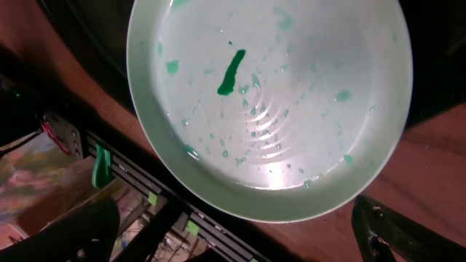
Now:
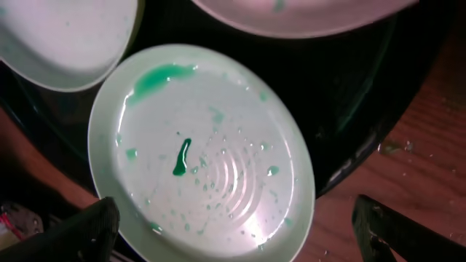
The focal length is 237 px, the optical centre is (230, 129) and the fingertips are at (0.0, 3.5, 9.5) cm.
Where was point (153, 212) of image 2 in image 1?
[189, 135]
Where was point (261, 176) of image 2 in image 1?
[326, 102]
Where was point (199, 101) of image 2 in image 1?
[265, 1]
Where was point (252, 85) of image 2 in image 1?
out of view
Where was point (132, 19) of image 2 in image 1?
out of view
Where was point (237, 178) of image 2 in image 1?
[295, 103]
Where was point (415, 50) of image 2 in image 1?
out of view
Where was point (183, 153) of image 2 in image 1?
[233, 68]
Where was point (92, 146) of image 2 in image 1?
[130, 55]
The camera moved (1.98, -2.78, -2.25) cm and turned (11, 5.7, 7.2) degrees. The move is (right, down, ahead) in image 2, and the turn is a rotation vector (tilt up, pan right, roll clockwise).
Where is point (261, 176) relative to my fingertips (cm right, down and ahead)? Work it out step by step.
In image 1: (326, 102)
Lens distortion: small
Corrected for the turn = (326, 102) rotated by (-11, -5.7, -7.2) degrees = (298, 138)
Disparity in y = 138 − 176 = -38 px
Pixels from centre = 138 − 129 = 9 px
Depth = (focal length × move down − pixels from centre × move ahead) / disparity = (237 × (-2.78) − 9 × (-2.25)) / (-38) = (-658.86 − (-20.25)) / (-38) = -638.61 / (-38) = 16.8 cm
Right of the camera = (x − centre x) × depth / focal length = (261 − 230) × 16.8 / 237 = 2.2 cm
Down from the camera = (y − centre y) × depth / focal length = (176 − 129) × 16.8 / 237 = 3.3 cm
From the fingertips = (right, down, depth) − fingertips = (2.2, 3.3, 16.8) − (0.0, 3.5, 9.5) = (2.2, -0.2, 7.3) cm
Between the fingers? no
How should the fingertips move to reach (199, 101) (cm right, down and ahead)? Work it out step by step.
In image 1: (265, 1)
Lens distortion: small
Corrected for the turn = (265, 1) rotated by (-11, -5.7, -7.2) degrees = (227, 54)
Disparity in y = 54 − 101 = -47 px
Pixels from centre = 54 − 129 = -75 px
Depth = (focal length × move down − pixels from centre × move ahead) / disparity = (237 × (-2.78) − (-75) × (-2.25)) / (-47) = (-658.86 − 168.75) / (-47) = -827.61 / (-47) = 17.6 cm
Right of the camera = (x − centre x) × depth / focal length = (199 − 230) × 17.6 / 237 = -2.3 cm
Down from the camera = (y − centre y) × depth / focal length = (101 − 129) × 17.6 / 237 = -2.1 cm
From the fingertips = (right, down, depth) − fingertips = (-2.3, -2.1, 17.6) − (0.0, 3.5, 9.5) = (-2.3, -5.6, 8.1) cm
Between the fingers? no
